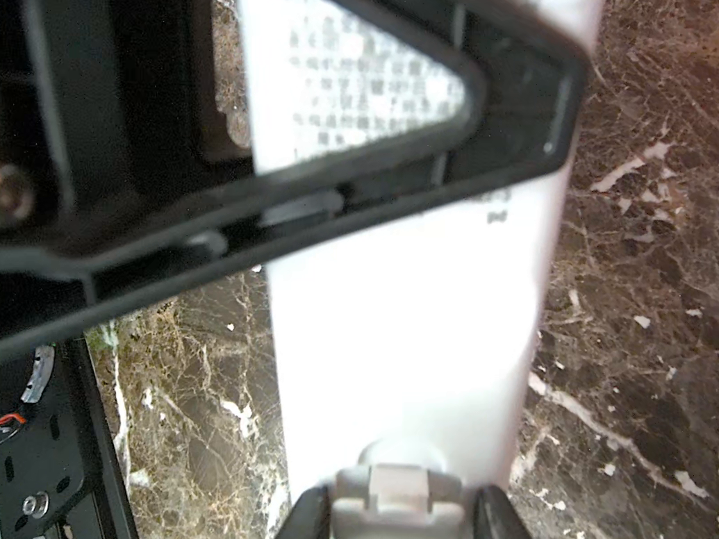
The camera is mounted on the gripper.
Between the spot at (622,96) and the spot at (124,204), what's the distance (cm)? Just the number.
24.2

Judging from the image, how far is the spot at (605,66) from the spot at (551,450) (cm)? Just the number.
18.3

The spot at (551,450) — depth (cm)? Just the number.
20.0

So is the spot at (124,204) further from the camera than 10cm, would you say? Reply YES or NO.
NO.

Of the two, the spot at (622,96) and the spot at (467,485), which one is farther back?
spot at (622,96)

what depth is the spot at (605,66) at
Answer in cm. Just the number.
23.3

The spot at (467,485) to the spot at (89,387), how far (cm)? Just the number.
31.1

